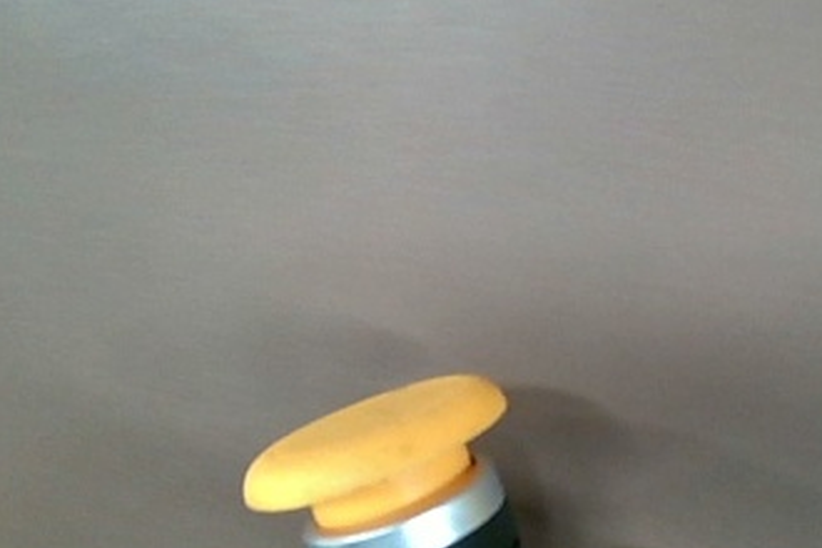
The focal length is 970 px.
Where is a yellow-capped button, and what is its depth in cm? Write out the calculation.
Location: (377, 462)
Edges: (266, 510), (504, 408)
Apparent span = sqrt((504 - 266)^2 + (510 - 408)^2) = 259 px
True span ≈ 3.5 cm
Distance = focal length * true span / apparent span = 970 * 3.5 / 259 = 13.1 cm
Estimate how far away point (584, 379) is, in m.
0.17
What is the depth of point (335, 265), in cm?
17.1
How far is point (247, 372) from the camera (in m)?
0.17
